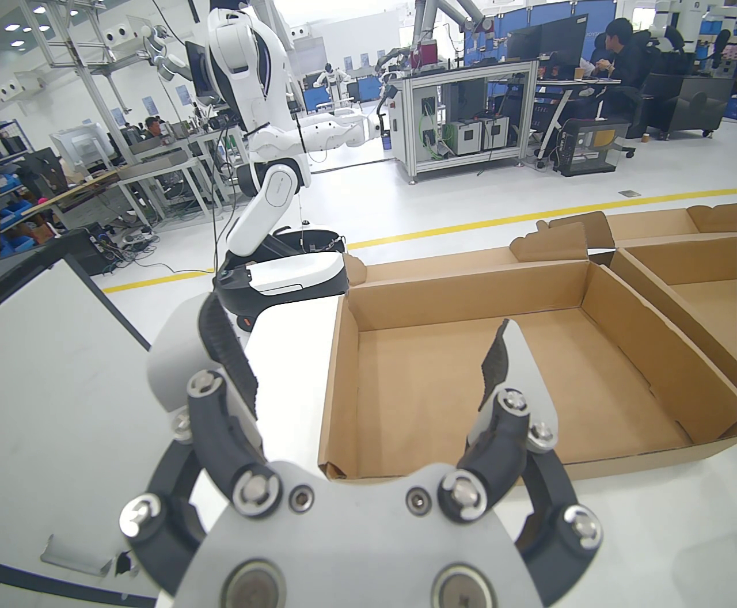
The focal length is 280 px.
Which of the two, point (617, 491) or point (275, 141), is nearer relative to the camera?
point (617, 491)

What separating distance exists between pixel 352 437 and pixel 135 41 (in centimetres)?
507.7

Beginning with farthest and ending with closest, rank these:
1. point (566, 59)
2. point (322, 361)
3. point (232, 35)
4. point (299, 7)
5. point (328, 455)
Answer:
point (299, 7) → point (566, 59) → point (232, 35) → point (322, 361) → point (328, 455)

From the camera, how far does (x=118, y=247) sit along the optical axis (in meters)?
2.809

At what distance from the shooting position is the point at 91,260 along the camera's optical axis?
255.3cm

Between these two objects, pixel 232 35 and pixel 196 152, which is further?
pixel 196 152

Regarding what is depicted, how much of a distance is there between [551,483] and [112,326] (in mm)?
610

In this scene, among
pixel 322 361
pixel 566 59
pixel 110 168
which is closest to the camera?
pixel 322 361

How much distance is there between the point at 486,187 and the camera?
246.1 centimetres

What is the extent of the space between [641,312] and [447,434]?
231 millimetres

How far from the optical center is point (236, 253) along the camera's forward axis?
53.36 inches

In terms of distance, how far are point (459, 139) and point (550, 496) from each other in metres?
3.238

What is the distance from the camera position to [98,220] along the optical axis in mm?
2909

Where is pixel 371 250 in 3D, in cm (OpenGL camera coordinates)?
(9.1, 41.6, -198.2)

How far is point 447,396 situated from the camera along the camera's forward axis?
292 millimetres

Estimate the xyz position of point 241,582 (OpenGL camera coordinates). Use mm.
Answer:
(-20, -48, -44)

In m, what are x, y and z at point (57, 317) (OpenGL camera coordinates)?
(-0.436, -0.014, -0.368)

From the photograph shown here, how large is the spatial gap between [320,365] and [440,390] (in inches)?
6.17

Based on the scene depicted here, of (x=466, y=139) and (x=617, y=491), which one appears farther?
(x=466, y=139)

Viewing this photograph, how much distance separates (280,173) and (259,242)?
35.3 cm

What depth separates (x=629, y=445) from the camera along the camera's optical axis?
0.720ft

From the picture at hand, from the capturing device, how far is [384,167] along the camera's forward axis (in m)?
3.368

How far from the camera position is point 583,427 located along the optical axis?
241mm
